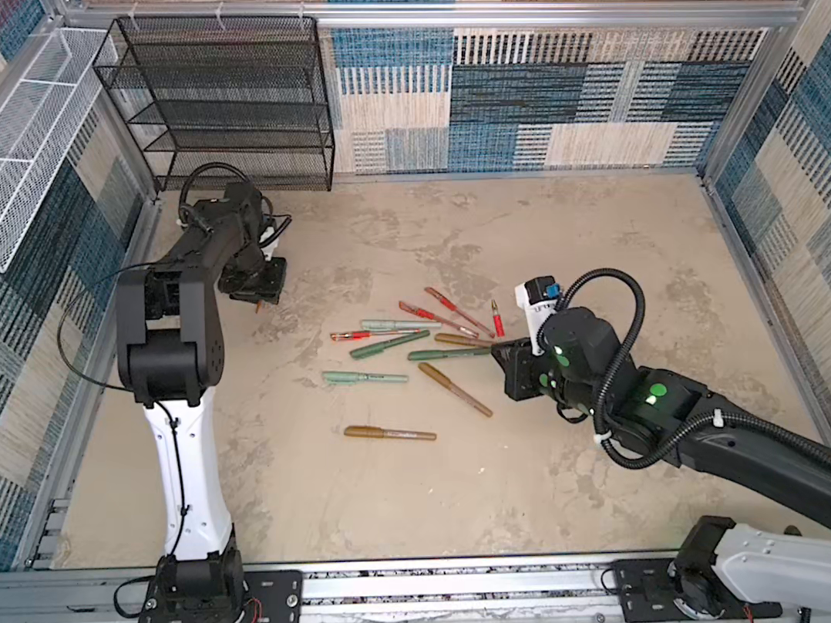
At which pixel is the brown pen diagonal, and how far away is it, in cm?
(449, 384), 92.8 cm
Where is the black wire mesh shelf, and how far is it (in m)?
(210, 102), 1.111 m
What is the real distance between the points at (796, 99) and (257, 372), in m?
1.015
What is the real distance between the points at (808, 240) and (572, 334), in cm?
62.7
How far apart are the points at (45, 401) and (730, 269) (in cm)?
118.9
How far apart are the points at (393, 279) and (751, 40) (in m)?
0.764
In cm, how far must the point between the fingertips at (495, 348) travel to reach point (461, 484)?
21.0
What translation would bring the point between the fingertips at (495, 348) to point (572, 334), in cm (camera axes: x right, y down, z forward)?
4.9, -5.5, -20.8
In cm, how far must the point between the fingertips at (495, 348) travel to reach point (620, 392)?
22.4
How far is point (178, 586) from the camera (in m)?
0.650
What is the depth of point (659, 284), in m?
1.058
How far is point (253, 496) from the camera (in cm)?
83.6
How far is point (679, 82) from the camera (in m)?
1.105
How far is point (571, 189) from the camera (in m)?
1.204
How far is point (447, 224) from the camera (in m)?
1.159
